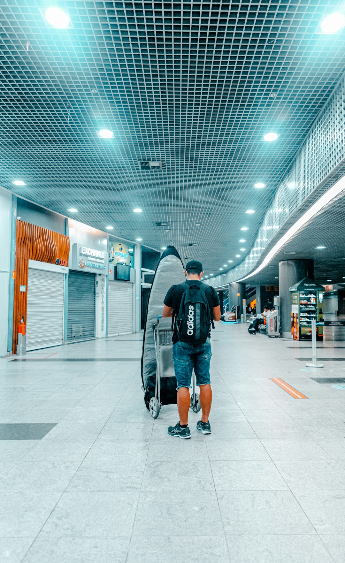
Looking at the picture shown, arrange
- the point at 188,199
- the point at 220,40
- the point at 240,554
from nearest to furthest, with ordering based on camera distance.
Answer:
the point at 240,554 < the point at 220,40 < the point at 188,199

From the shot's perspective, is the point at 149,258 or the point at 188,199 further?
the point at 149,258

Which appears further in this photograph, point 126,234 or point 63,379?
point 126,234

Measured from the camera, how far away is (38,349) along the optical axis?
1029cm

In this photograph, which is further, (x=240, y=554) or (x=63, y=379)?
(x=63, y=379)

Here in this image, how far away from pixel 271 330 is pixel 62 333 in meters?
8.42

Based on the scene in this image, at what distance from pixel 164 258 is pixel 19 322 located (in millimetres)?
6344

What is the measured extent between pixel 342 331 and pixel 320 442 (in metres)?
18.8

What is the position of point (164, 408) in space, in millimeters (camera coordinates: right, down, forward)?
(-100, 1491, 4375)

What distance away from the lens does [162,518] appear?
196 cm

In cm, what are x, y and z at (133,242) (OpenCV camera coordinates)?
(-177, -175, 1686)

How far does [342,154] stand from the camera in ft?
15.0

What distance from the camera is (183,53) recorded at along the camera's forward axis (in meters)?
4.08

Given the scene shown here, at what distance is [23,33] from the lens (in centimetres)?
384

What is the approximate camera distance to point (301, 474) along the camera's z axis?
2.51 metres

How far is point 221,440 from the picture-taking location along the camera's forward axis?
3.17 meters

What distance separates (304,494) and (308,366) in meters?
5.32

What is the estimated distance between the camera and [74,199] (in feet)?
32.3

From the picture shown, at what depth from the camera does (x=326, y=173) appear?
525 cm

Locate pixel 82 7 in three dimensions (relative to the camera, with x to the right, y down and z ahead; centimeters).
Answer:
(-85, -259, 353)

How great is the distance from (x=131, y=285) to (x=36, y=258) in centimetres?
684

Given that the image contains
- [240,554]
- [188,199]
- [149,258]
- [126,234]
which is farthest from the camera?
[149,258]

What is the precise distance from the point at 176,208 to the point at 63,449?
842 cm
